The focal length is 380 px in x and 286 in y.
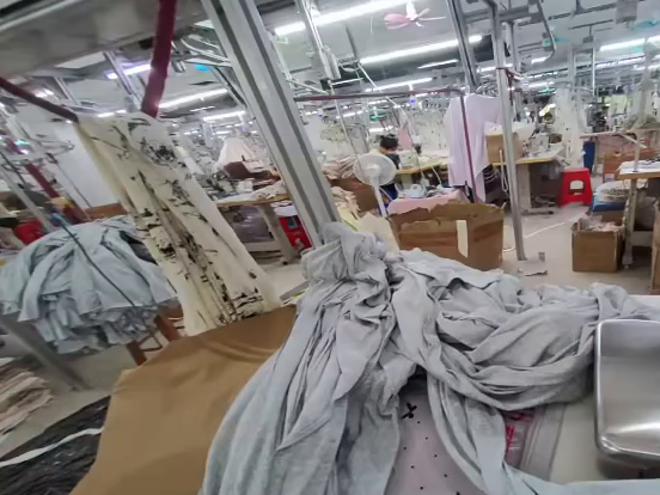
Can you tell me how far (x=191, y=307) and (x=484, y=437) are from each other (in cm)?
54.2

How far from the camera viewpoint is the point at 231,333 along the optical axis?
32.91 inches

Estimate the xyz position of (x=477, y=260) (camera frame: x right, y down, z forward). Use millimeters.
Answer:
(852, 86, 2100)

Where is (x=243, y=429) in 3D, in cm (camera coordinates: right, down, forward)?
(-9.2, 27.0, 45.9)

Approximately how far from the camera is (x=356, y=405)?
0.473 metres

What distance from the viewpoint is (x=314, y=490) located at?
35.3cm

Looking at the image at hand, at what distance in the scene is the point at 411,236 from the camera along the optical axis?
219.8 centimetres

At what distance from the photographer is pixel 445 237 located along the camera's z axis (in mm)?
2029

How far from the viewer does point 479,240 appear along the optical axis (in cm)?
205.1

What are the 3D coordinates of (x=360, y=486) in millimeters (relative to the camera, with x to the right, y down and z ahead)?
(27, 315, 365)

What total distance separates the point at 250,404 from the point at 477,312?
0.317 metres

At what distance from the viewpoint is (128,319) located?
2.023 metres

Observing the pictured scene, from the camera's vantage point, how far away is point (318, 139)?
597.6cm

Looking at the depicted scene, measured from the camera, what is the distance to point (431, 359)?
44.9cm
